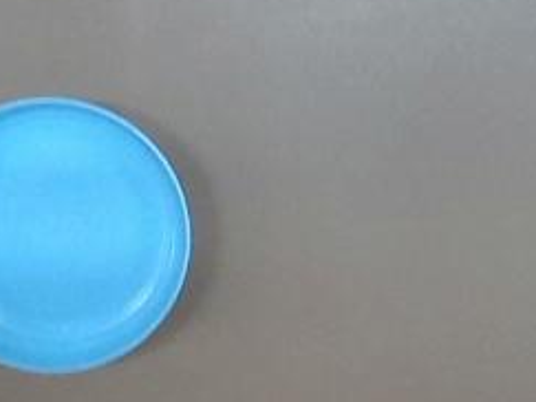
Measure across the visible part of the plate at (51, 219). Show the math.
Physical size ≈ 19.8 cm
Edges: (49, 98), (49, 372)
Size in the image = 372 − 98 = 274 px
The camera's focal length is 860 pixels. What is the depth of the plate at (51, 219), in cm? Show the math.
Depth = focal length × physical size / size in the image = 860 × 19.8 / 274 = 62.1 cm
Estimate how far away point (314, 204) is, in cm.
63.7
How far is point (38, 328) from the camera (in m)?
0.624
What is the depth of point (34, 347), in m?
0.621
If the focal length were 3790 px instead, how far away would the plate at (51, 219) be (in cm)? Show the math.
Depth = focal length × physical size / size in the image = 3790 × 19.8 / 274 = 273.9 cm
